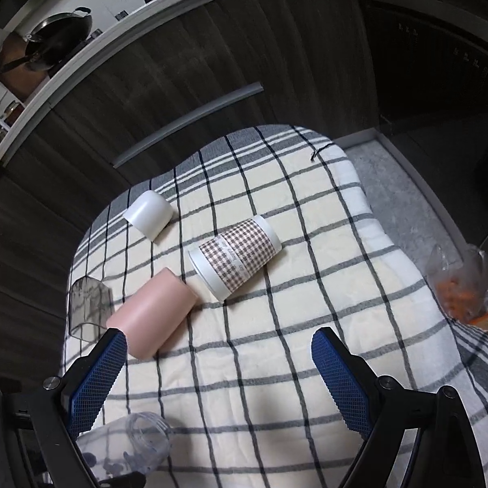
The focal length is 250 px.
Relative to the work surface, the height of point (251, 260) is 0.039 metres.
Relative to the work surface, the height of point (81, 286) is 0.060 metres.
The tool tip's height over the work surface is 0.141 metres.
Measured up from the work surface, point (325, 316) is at 0.000 metres.
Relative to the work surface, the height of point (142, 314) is 0.058 metres.
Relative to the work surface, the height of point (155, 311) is 0.051 metres.
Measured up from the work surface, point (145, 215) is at 0.052 metres.
